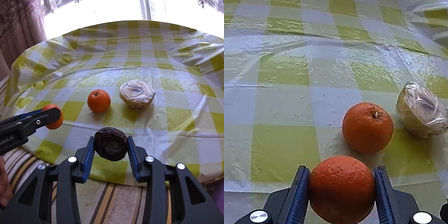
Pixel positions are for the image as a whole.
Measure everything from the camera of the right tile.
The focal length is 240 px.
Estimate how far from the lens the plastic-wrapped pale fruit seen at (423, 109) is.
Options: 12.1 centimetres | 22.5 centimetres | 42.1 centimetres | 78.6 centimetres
22.5 centimetres

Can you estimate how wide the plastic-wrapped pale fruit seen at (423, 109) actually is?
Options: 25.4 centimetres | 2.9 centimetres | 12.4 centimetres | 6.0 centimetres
6.0 centimetres

